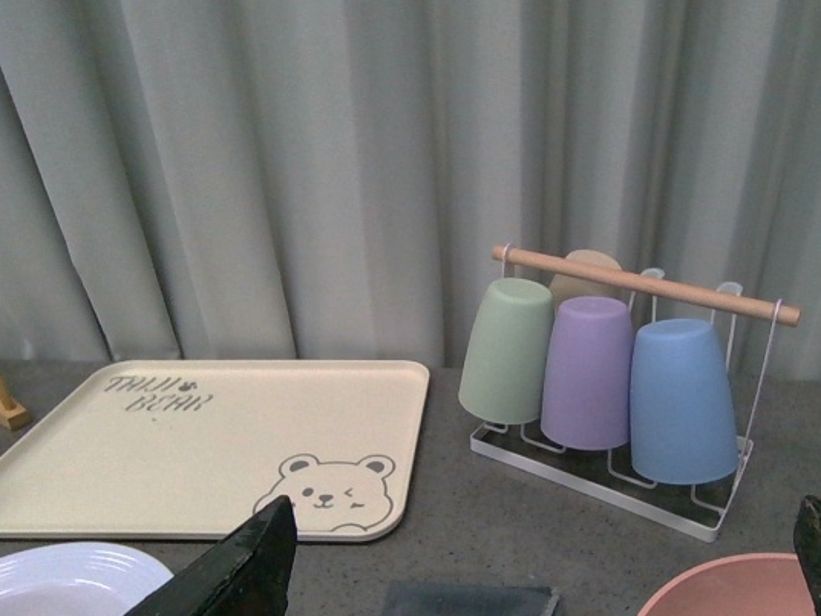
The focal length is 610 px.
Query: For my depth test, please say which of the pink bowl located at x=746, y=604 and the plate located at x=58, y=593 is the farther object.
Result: The plate.
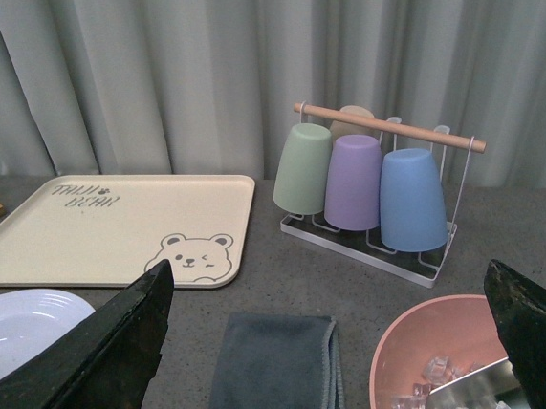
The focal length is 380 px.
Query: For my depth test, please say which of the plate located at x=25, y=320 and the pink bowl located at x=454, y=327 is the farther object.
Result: The plate.
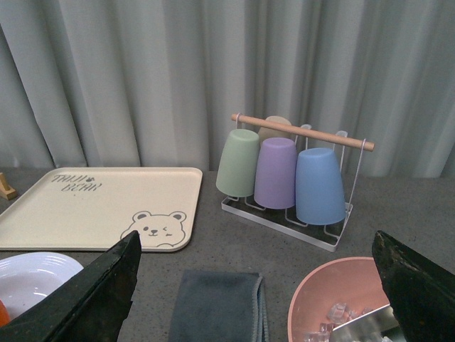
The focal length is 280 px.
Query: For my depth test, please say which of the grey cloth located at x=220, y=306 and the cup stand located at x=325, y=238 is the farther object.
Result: The cup stand.
